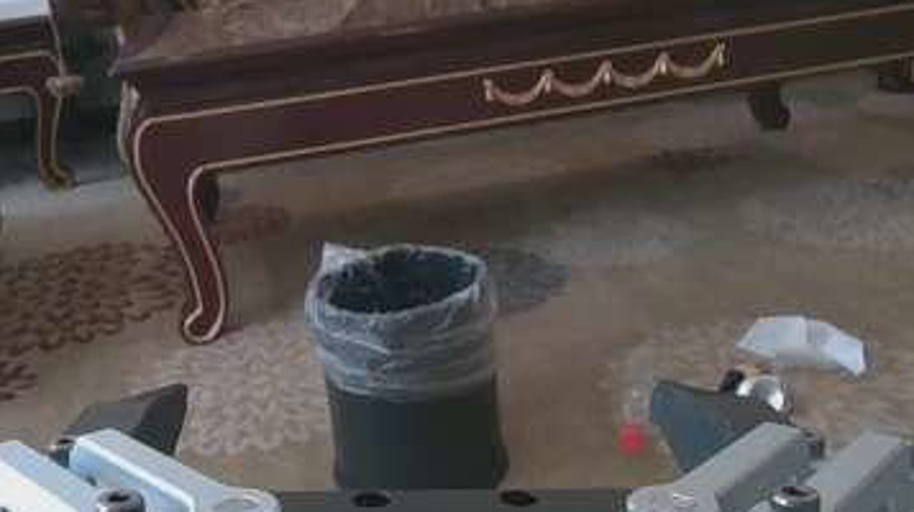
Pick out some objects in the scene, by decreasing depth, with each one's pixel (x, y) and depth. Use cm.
1. white crumpled tissue: [787, 341], 146.1 cm
2. black trash can: [403, 334], 114.1 cm

